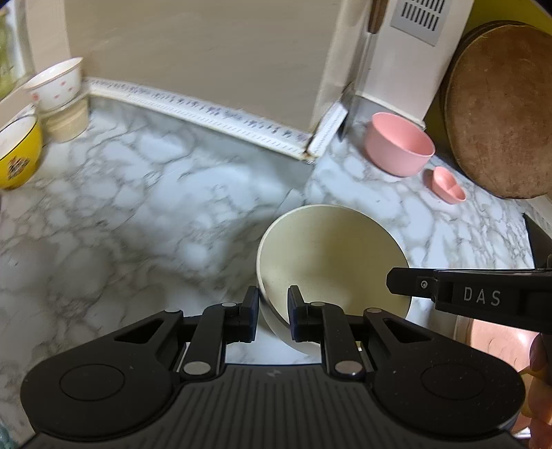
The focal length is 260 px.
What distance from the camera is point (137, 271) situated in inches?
8.61

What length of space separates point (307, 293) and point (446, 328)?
6.84 inches

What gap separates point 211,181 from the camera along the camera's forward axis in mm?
297

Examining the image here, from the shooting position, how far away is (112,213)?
0.821 feet

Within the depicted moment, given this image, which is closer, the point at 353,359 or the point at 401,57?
the point at 353,359

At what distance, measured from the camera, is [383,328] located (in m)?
0.079

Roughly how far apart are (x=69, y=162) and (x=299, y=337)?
392 millimetres

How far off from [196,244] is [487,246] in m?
0.428

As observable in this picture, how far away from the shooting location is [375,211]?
306 millimetres

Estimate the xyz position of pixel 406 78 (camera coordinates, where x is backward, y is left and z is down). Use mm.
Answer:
(-338, -226, -254)

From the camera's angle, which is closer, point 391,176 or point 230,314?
point 230,314

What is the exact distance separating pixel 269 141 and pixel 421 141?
268 millimetres

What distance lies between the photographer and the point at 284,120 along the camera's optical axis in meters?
0.252

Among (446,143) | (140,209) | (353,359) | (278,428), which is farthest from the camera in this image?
(446,143)

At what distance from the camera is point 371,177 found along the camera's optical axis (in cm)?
34.5

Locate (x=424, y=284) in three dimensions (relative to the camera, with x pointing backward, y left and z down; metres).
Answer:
(-0.142, -0.097, 0.035)

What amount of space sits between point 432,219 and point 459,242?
0.183 feet

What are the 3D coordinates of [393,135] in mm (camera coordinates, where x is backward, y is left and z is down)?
(-382, -204, -157)

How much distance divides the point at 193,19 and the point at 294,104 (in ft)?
0.479

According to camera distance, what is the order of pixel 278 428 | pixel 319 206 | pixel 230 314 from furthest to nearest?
1. pixel 319 206
2. pixel 230 314
3. pixel 278 428

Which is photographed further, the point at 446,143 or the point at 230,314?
the point at 446,143

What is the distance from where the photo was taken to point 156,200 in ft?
0.882

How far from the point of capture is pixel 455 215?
334mm
